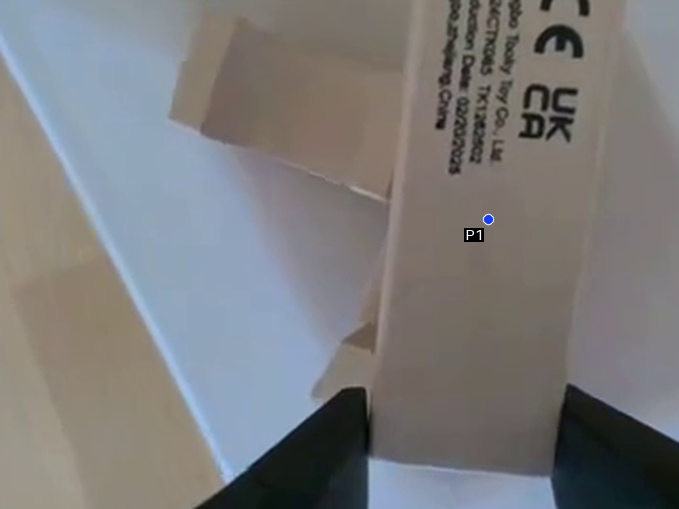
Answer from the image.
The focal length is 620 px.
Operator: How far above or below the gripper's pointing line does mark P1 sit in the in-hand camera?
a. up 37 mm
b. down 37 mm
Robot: a.
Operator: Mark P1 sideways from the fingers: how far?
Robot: right 2 mm
